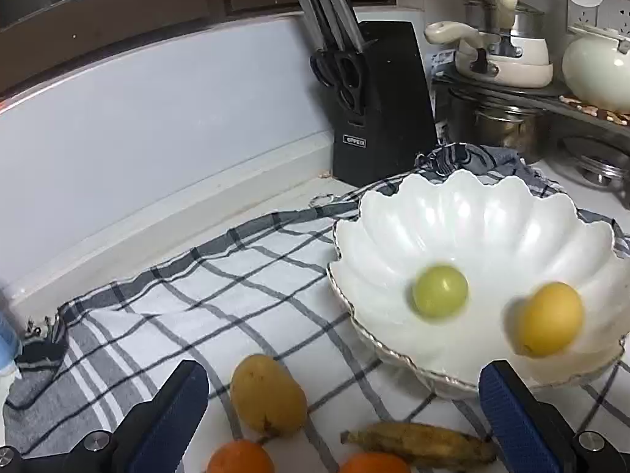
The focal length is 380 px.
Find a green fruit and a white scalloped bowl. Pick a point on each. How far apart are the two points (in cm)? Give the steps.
Green fruit: pixel (440, 291), depth ≈ 31.1 cm
White scalloped bowl: pixel (470, 219), depth ≈ 40.6 cm
Gap across the image ≈ 9.5 cm
Depth gap = 40.6 - 31.1 = 9.5 cm
Straight-line distance = sqrt(gap across the image^2 + depth gap^2) = sqrt(9.5^2 + 9.5^2) = 13.4 cm
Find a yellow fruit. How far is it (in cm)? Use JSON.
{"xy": [550, 319], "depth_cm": 26.1}
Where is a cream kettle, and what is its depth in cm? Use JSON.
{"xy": [606, 74], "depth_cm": 40.9}
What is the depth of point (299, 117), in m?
0.523
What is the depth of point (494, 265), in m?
0.379
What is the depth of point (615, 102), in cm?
42.8
